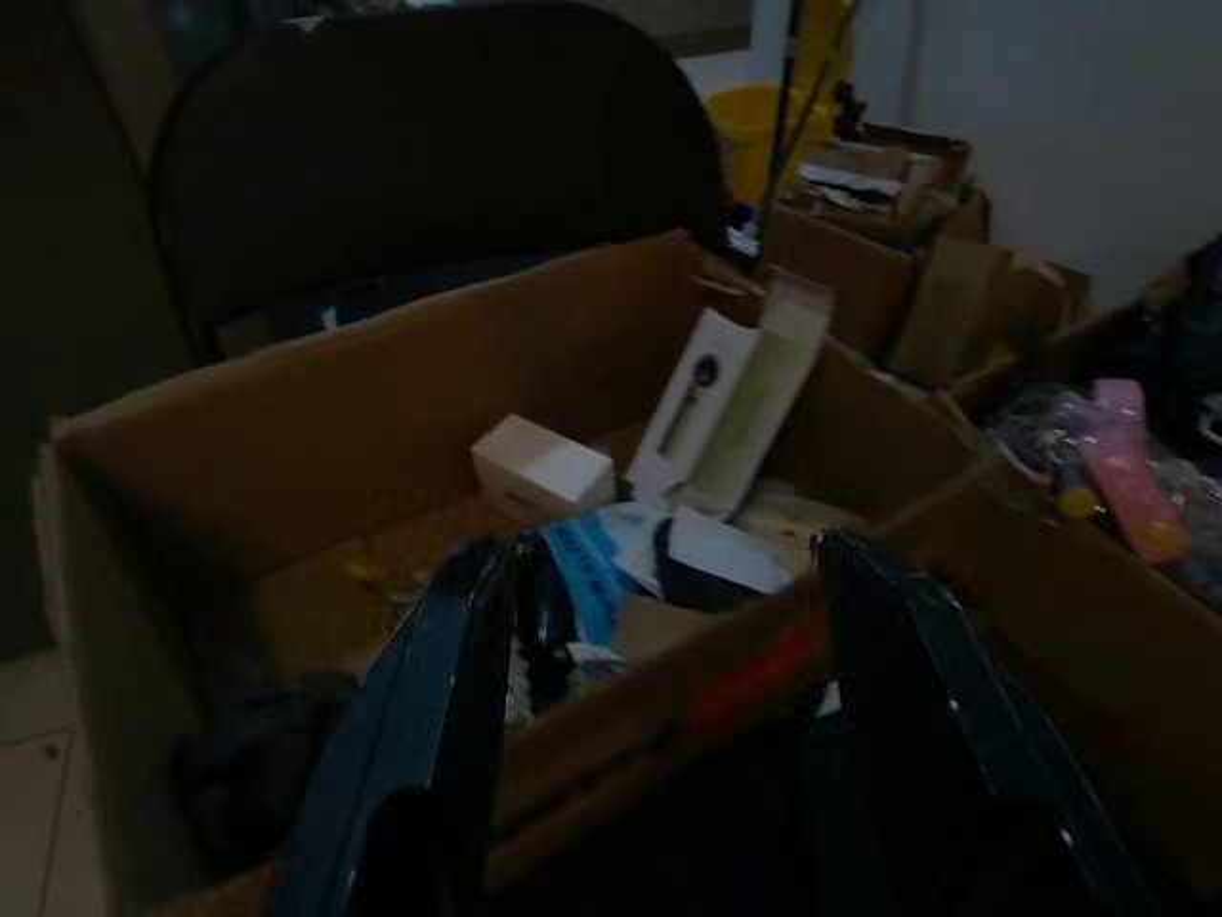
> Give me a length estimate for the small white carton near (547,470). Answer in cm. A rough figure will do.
Around 11 centimeters, longest side.
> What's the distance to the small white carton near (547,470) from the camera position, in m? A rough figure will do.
Depth: 0.55 meters.
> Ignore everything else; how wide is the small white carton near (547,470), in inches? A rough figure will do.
Best guess: 3 inches.
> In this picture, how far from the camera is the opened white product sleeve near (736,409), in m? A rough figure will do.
The camera is 0.52 meters from the opened white product sleeve near (736,409).
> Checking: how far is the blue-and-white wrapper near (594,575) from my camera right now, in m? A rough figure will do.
Roughly 0.50 meters from the viewpoint.
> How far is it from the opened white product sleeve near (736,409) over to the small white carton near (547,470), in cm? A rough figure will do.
Close to 14 centimeters.
